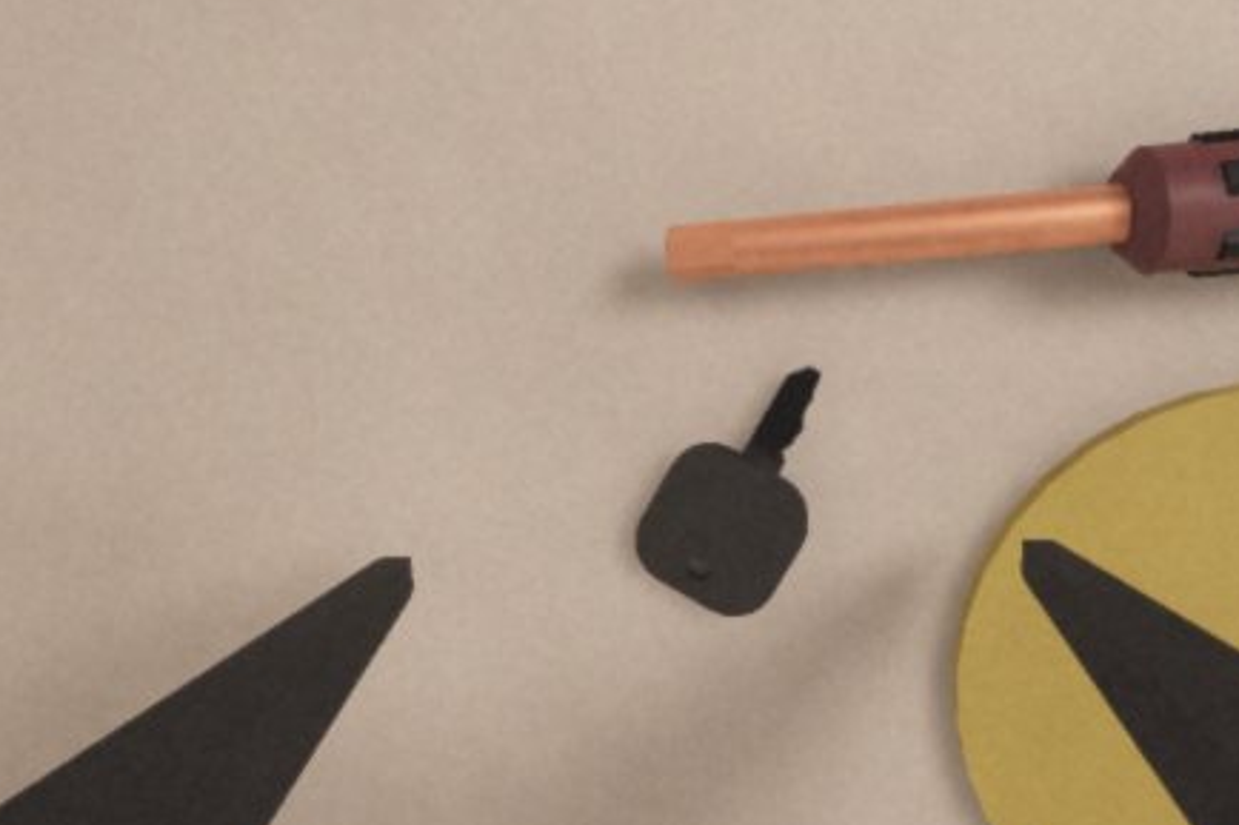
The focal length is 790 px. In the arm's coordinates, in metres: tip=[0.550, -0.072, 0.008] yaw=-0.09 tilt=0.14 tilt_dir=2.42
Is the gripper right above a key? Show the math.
Key: pixel (732, 512)
Going straight down, the gripper lands at: (730, 521)
Offset right in the image ≈ 0.000 m
Offset up in the image ≈ 0.002 m
Image right, in the arm's axes = (cos(yaw), sin(yaw)) = (cos(-0.09), sin(-0.09)) = (0.996, -0.090)
Image up, in the arm's axes = (-sin(yaw), cos(yaw)) = (0.090, 0.996)
Move = offset right * image right + offset up * image up = 0.000 * (0.996, -0.090) + 0.002 * (0.090, 0.996) = (0.000, 0.002) m
Goal = tip + move = (0.550, -0.072) + (0.000, 0.002) = (0.550, -0.070) m
Distance to move = sqrt(0.000^2 + 0.002^2) = 0.002 m
Lined up (within 0.02 m)? 0.002 < 0.02, so yes
